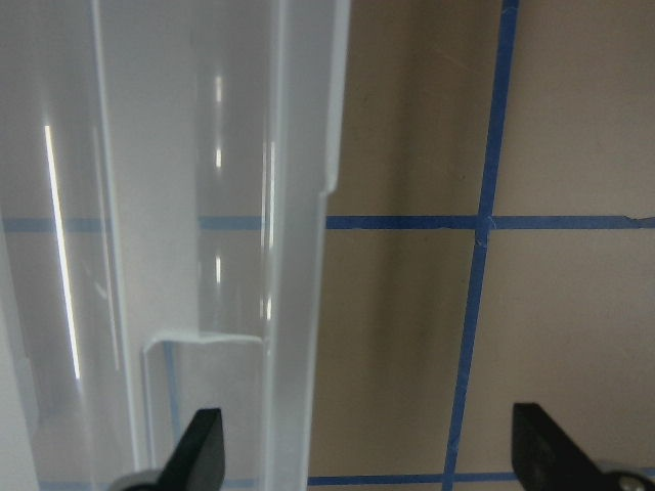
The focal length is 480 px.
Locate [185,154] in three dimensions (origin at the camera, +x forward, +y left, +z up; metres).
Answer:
(0.317, 0.096, 0.060)

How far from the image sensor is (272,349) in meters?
0.373

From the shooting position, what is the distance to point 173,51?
0.965ft

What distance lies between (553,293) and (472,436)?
14.5cm

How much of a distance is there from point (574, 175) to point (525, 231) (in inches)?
1.98

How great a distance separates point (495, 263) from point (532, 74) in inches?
5.24

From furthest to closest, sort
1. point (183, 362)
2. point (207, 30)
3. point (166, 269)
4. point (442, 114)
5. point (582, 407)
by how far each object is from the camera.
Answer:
point (582, 407) → point (183, 362) → point (166, 269) → point (442, 114) → point (207, 30)

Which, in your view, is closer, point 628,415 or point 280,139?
point 280,139

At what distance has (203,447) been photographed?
0.404ft

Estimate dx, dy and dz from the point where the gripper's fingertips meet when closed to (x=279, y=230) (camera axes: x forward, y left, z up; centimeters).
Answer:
(17.9, 4.7, 6.8)

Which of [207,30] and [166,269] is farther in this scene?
[166,269]

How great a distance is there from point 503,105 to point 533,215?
0.082 meters

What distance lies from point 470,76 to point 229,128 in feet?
0.523

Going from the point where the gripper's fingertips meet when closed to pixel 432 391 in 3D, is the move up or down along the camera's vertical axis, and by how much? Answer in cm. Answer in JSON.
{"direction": "down", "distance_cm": 6.3}

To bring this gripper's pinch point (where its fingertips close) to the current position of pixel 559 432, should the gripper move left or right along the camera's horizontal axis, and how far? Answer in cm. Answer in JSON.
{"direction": "right", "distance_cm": 4.8}

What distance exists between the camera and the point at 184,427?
0.396 metres

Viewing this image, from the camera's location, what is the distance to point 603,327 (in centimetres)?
37.7

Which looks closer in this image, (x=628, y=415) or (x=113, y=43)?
(x=113, y=43)

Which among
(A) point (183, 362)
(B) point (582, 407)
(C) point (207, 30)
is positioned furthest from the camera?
(B) point (582, 407)

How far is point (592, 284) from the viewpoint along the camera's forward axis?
36.4cm

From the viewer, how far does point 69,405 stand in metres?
0.383

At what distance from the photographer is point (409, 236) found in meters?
0.344

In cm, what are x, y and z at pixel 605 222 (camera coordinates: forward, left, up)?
(34.6, -20.1, 1.7)

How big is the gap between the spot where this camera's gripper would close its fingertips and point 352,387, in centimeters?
23.6

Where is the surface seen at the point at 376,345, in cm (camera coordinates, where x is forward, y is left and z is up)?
(37.6, -3.7, -7.9)

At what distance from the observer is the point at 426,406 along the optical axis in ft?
1.308

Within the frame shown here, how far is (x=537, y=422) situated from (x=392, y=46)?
243mm
